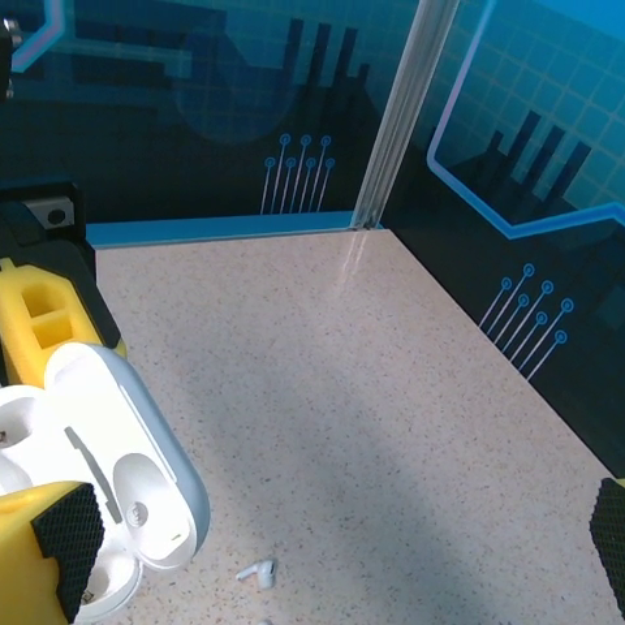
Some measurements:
The charging case at column 94, row 429 is staying where it is; to get the white earbud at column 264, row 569 there, must it go farther from the camera or closer to it?
closer
Hey, the gripper's getting a bit close to the charging case at column 94, row 429 — which way should it scoot sideways to line up?
left
Relative to the photo, should the white earbud be pushed down or up so it arrives at the charging case at column 94, row 429?
up
Gripper needs clearance from the white earbud. Right or left?
right
